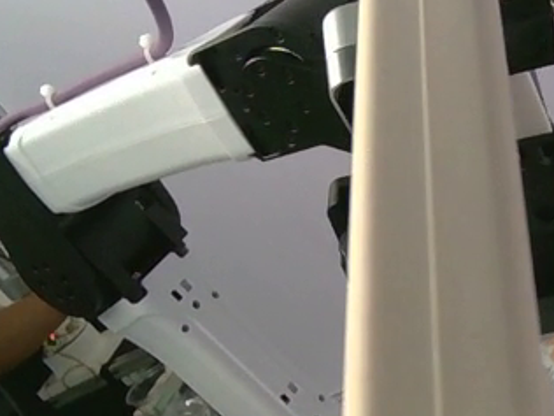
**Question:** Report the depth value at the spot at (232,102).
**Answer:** roughly 35.3cm

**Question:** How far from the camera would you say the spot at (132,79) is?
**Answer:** roughly 40.2cm

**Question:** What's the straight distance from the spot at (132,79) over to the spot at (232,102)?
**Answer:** roughly 7.2cm

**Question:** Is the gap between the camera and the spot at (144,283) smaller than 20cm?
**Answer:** no

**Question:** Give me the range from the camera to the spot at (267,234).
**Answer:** roughly 86.9cm

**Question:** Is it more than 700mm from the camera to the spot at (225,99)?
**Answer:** no

